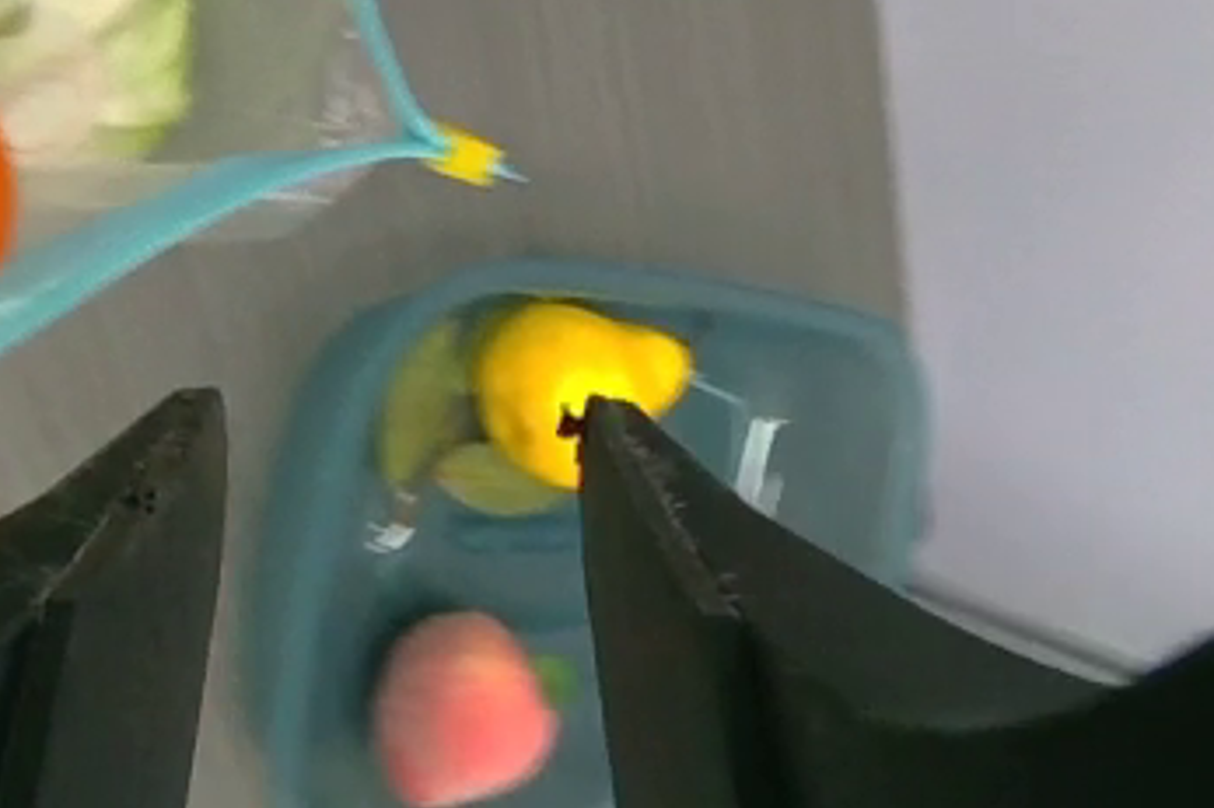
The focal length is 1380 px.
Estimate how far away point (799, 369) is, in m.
0.69
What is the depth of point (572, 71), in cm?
59.2
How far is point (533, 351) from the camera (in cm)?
54.9
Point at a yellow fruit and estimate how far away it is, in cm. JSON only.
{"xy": [551, 358], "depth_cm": 54.6}
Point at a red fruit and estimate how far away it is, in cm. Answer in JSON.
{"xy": [460, 715], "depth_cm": 52.7}
